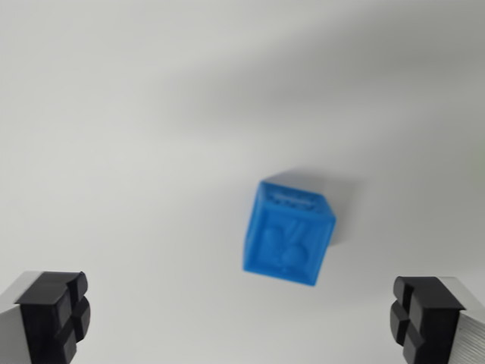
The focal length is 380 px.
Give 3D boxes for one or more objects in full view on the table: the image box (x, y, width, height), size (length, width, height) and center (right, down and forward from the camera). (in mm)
blue toy block: [244, 181, 92, 105]; [57, 56, 48]; [32, 36, 290] mm

